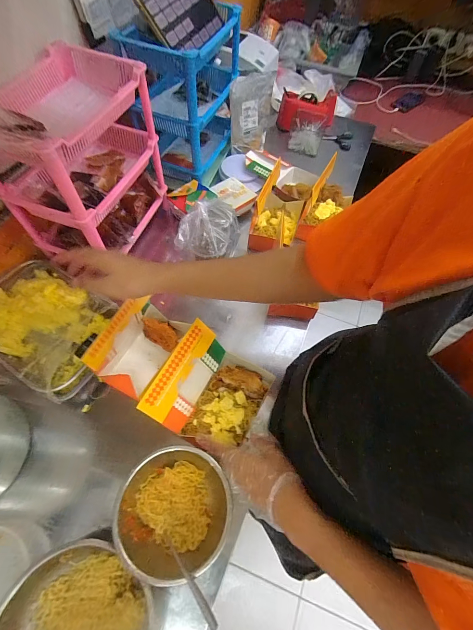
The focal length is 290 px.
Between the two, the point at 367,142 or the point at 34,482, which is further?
the point at 367,142

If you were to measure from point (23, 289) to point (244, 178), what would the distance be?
2.094ft

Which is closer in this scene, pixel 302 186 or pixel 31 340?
pixel 31 340

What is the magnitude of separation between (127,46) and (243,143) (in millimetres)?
420

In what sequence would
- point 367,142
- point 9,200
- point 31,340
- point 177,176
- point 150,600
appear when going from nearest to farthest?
point 150,600
point 9,200
point 31,340
point 177,176
point 367,142

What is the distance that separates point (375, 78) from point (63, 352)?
64.56 inches

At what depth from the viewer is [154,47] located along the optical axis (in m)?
0.598

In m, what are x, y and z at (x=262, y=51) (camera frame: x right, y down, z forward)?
(0.092, -0.912, 0.999)

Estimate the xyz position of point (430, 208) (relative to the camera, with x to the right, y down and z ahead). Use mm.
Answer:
(145, -80, 216)

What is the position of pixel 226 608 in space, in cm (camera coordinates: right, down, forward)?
(-3.6, 105.6, 108.4)

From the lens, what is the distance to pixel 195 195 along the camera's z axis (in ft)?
2.524

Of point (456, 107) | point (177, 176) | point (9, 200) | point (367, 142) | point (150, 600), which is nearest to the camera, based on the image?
point (150, 600)

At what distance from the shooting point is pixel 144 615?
0.426 meters

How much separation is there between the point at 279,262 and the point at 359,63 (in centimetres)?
143.7

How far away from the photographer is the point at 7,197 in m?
0.547

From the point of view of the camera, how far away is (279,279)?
410 mm

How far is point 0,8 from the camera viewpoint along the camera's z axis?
1.605 feet

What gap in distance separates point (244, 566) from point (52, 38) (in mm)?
1639

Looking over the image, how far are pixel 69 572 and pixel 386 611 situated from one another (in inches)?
17.44

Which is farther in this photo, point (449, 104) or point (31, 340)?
point (449, 104)

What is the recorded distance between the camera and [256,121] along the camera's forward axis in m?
0.911

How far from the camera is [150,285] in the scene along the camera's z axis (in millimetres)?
419

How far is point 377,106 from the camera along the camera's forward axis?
4.075 feet
